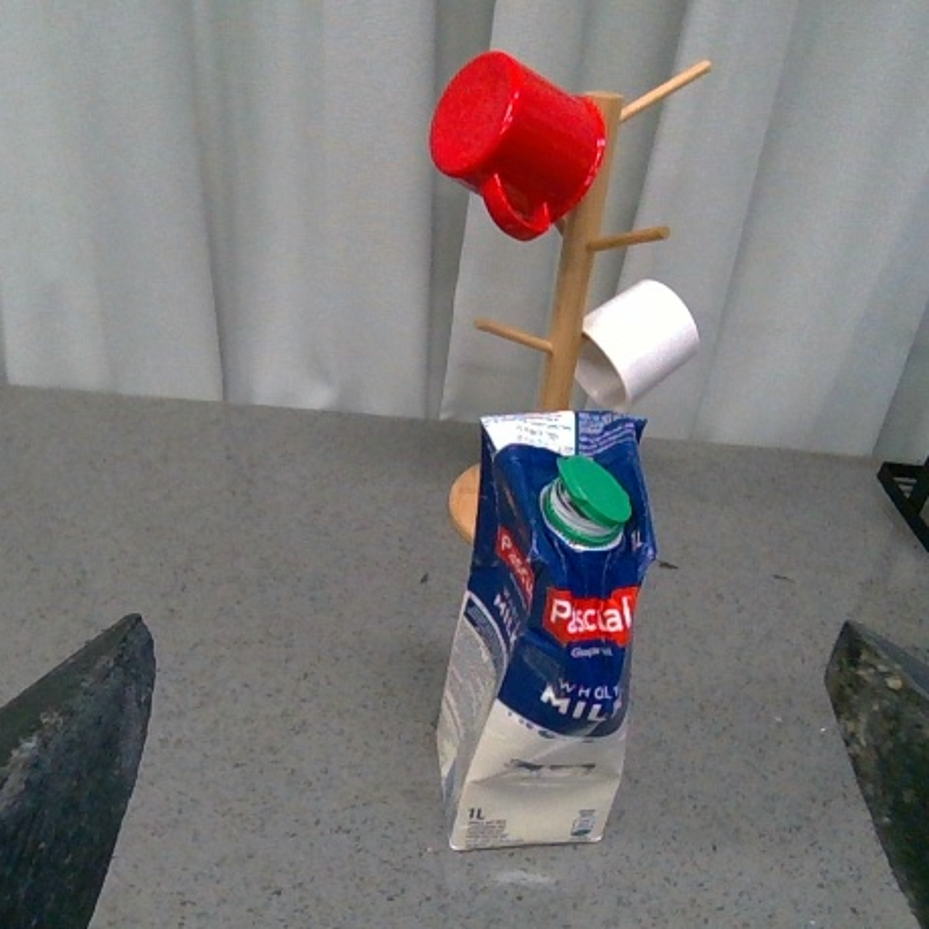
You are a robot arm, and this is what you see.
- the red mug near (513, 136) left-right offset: 4 cm to the right
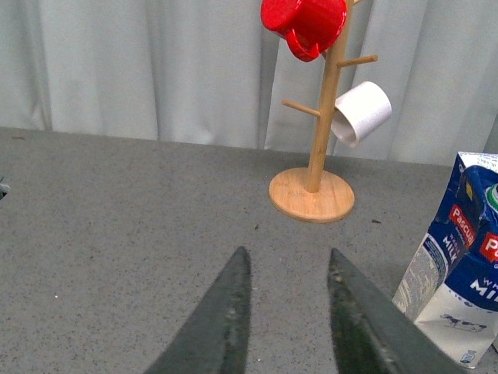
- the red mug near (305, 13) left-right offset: 5 cm to the right
